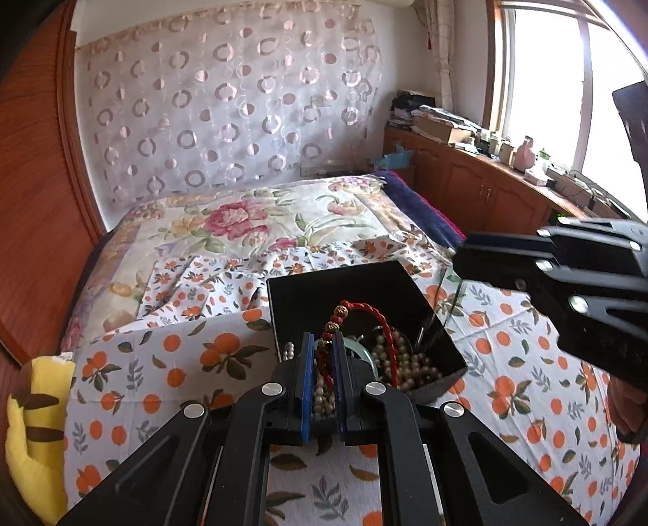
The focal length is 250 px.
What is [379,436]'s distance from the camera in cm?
6.3

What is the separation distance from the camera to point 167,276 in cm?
68.7

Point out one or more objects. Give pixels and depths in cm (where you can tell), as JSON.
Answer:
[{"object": "yellow plush toy", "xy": [32, 429]}, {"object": "black jewelry box", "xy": [356, 285], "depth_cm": 23.8}, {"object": "wooden cabinet", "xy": [488, 191], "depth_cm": 118.8}, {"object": "red cord bracelet", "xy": [381, 322]}, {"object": "orange-print cloth", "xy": [180, 359], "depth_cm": 20.6}, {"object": "floral quilt", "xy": [258, 219], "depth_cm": 96.7}]

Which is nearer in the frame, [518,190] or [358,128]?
[518,190]

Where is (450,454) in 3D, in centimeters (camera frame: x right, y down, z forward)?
(3.5, 5.2, 4.8)

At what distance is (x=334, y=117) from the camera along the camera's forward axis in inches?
69.34

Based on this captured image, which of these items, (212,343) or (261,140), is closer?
(212,343)

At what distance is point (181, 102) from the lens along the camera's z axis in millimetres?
1311

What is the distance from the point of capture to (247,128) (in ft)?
5.338

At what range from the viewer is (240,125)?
1.593m

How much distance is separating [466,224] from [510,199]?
1.251ft

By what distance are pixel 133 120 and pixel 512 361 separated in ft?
7.230

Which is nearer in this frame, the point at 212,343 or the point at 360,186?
the point at 212,343

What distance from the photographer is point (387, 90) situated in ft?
5.681

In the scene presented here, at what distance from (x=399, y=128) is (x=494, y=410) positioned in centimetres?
214.2

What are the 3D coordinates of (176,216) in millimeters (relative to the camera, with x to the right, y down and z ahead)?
(-658, -216, 986)

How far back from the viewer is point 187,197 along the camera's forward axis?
1.137 metres

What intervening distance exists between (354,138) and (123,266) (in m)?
1.871
